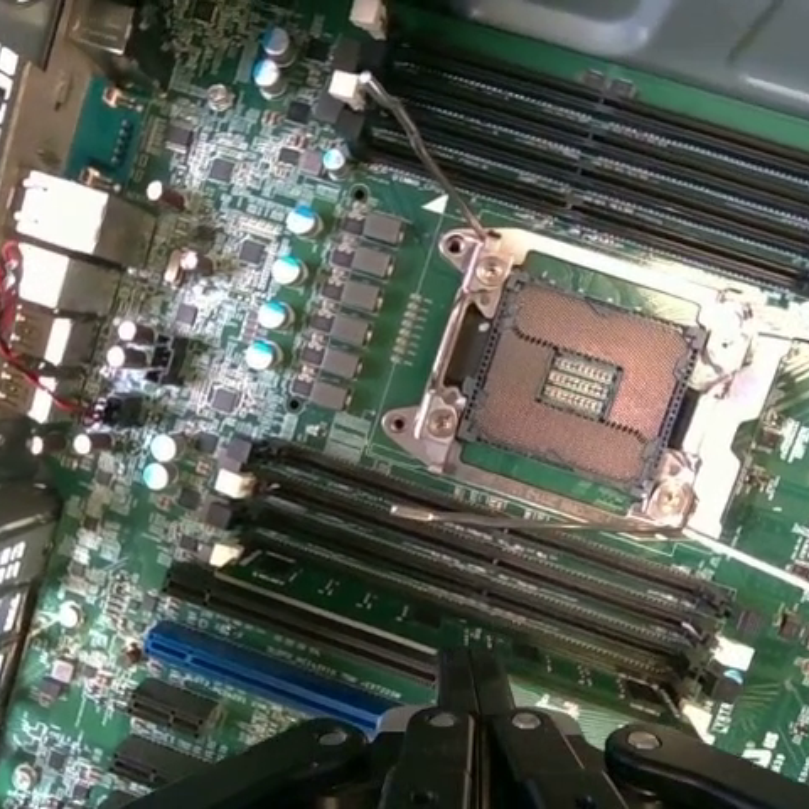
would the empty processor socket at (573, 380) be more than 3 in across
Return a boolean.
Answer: False
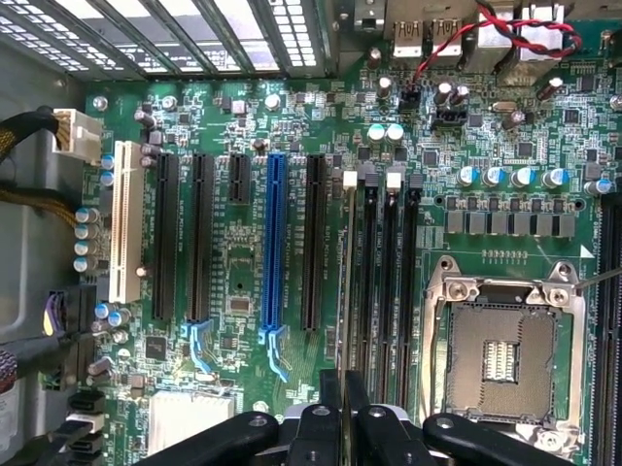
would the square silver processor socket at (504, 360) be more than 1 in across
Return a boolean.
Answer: True
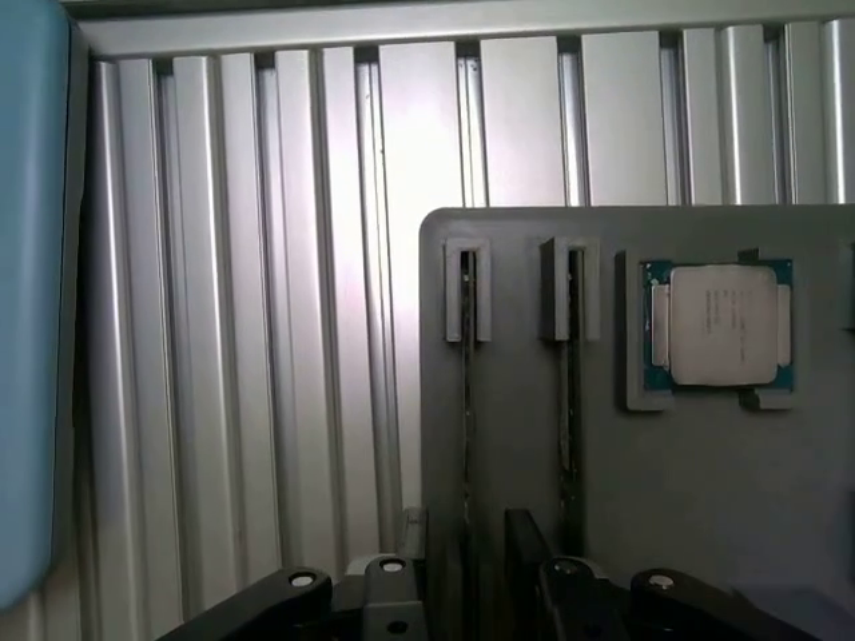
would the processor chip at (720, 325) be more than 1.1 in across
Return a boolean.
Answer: True
